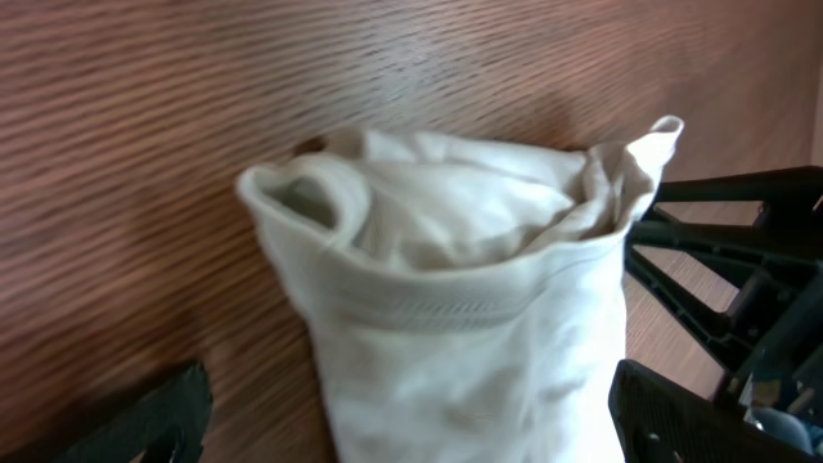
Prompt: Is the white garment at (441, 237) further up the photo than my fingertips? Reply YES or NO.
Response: YES.

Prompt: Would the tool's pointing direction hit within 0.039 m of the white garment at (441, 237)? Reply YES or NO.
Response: YES.

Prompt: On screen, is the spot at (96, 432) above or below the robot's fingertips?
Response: Below.

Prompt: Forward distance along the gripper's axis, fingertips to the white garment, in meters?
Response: 0.044

